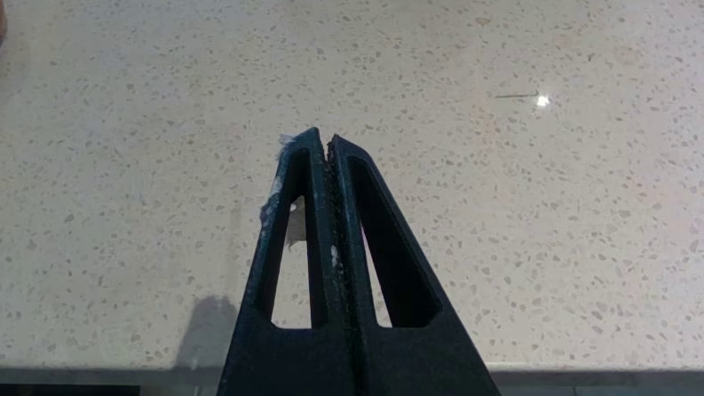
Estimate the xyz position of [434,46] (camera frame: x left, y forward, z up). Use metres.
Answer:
(-0.050, 0.363, 0.094)

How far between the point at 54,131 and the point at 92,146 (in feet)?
0.084

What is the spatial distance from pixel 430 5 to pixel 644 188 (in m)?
0.167

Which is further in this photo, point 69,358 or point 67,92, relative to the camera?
point 67,92

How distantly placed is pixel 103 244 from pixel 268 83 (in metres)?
0.132

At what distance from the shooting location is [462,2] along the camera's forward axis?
38.5 cm

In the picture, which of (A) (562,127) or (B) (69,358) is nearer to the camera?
(B) (69,358)

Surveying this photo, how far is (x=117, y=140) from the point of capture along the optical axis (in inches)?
12.09

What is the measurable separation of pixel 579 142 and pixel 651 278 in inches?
3.18

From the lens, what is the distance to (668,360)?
0.282m

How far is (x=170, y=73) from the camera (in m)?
0.333

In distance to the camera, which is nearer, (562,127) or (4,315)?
(4,315)

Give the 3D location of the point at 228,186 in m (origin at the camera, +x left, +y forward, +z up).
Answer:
(0.066, 0.301, 0.006)

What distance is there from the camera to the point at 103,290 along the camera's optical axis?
266 millimetres

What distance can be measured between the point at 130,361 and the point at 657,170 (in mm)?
289

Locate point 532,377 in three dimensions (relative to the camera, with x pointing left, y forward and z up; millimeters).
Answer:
(-80, 276, -81)

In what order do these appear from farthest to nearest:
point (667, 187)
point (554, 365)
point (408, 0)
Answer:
point (408, 0)
point (667, 187)
point (554, 365)

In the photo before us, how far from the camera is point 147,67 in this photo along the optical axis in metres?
0.333

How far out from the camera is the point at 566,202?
31.7 cm

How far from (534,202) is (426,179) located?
2.22 inches

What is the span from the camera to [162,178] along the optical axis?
11.78 inches

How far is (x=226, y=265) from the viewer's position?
28.0 cm

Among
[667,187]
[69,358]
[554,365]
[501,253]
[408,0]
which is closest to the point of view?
[69,358]
